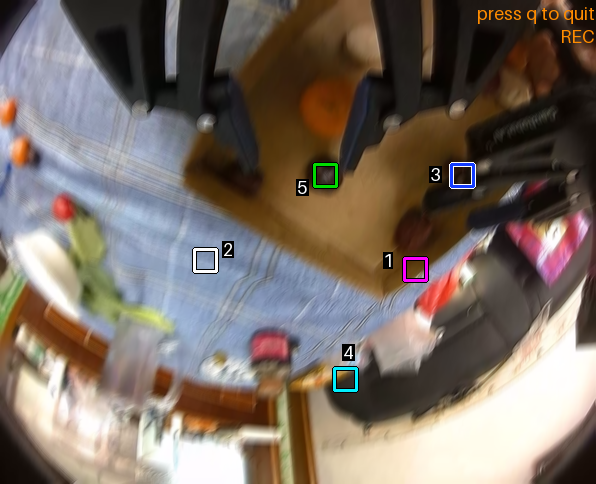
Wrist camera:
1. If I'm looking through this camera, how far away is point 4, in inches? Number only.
37.1
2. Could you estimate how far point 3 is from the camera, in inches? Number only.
4.1
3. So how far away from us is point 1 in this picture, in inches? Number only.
7.6
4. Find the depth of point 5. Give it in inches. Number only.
5.9
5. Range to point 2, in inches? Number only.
7.2
